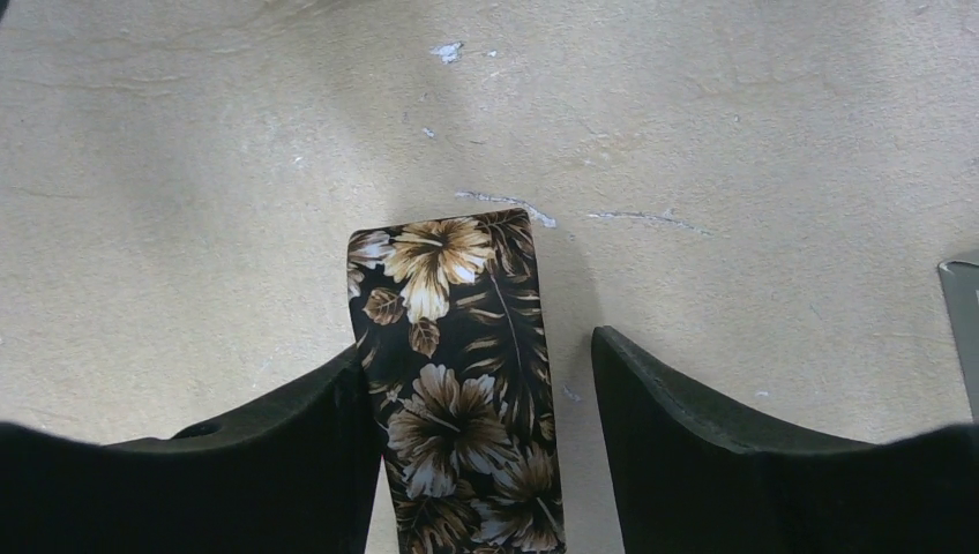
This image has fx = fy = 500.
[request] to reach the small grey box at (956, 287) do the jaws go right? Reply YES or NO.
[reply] YES
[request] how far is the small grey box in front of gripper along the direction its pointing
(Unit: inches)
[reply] 0.3
